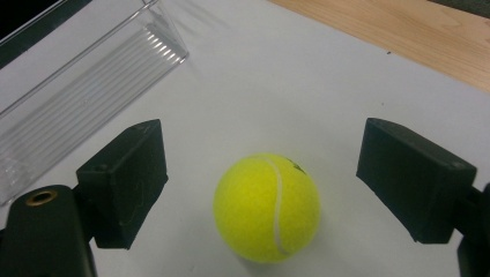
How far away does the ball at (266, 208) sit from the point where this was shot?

Approx. 13.3 centimetres

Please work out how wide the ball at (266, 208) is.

Approx. 6.2 centimetres

